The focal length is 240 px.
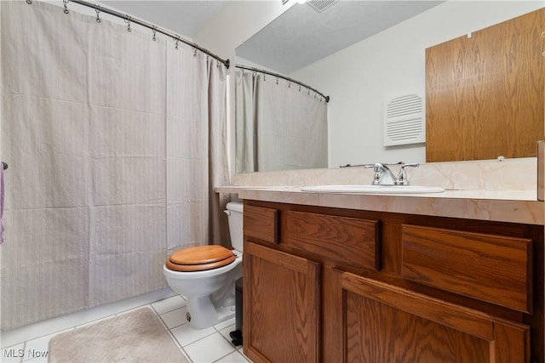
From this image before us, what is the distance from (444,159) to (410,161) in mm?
121

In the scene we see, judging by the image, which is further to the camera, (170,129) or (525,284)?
(170,129)

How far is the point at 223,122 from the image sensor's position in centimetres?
201

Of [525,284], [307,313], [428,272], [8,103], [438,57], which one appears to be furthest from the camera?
[8,103]

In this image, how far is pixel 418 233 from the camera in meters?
0.57

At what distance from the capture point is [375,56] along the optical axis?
3.83ft

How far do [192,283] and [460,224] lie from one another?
4.10 feet

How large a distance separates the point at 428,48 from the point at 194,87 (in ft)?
4.94

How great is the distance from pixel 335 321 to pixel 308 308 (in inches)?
4.0

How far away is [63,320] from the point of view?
4.72ft

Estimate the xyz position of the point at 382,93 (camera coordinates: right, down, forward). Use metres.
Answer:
(0.52, -0.41, 1.14)

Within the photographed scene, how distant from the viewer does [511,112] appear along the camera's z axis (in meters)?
0.82

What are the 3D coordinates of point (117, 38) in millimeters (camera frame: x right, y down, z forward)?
(-985, -912, 1552)

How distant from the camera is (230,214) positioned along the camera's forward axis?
68.5 inches

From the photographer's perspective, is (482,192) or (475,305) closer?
(475,305)

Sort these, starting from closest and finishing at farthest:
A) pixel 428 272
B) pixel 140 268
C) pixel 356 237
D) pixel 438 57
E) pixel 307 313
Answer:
pixel 428 272
pixel 356 237
pixel 307 313
pixel 438 57
pixel 140 268

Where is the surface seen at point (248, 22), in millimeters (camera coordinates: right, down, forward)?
(-184, -1208, 1847)

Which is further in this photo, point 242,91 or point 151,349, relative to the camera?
point 242,91

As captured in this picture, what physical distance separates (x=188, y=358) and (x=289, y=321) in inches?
27.1

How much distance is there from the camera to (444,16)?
38.3 inches

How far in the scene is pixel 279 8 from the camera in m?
1.60

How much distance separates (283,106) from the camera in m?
1.65

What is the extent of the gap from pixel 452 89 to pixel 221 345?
162 centimetres
